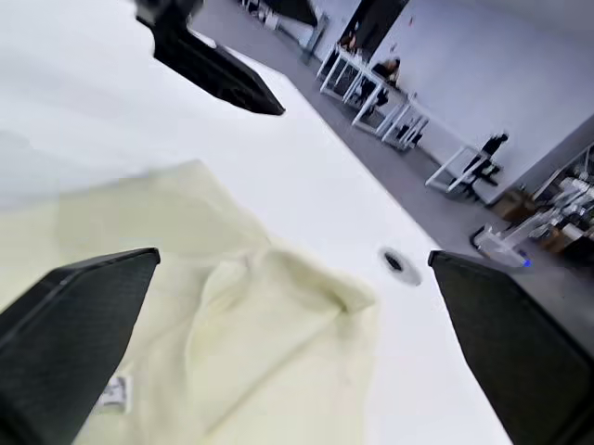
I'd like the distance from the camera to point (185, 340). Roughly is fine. 15 cm.
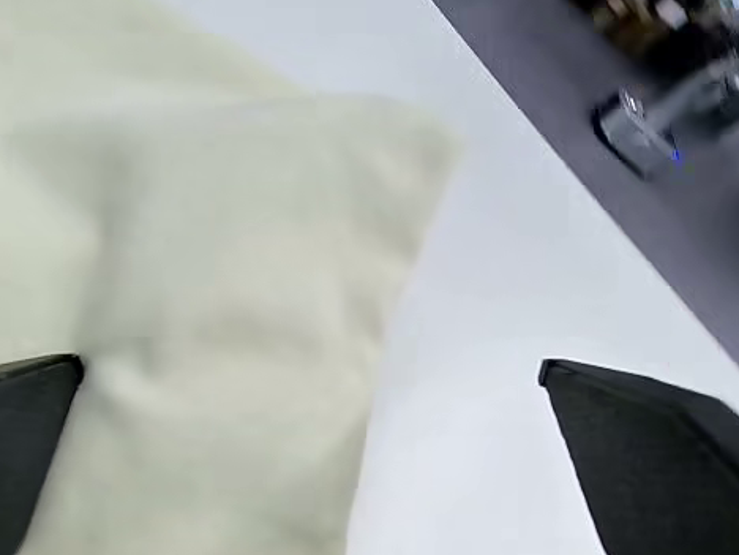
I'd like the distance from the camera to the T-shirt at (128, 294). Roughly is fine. 10 cm.
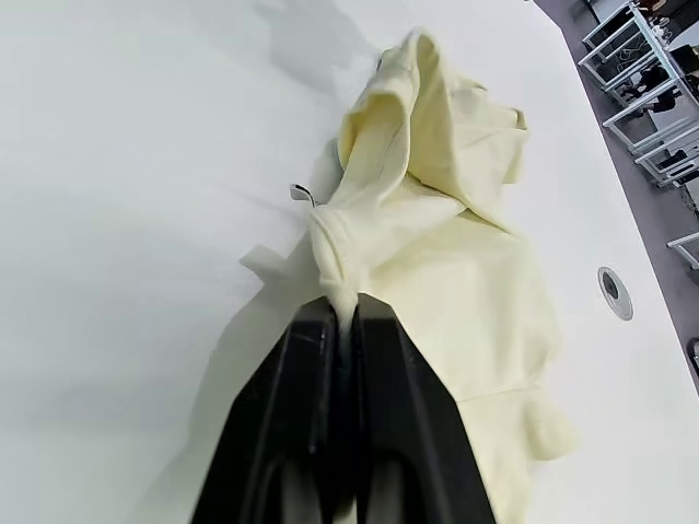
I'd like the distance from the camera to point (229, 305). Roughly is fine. 13 cm.
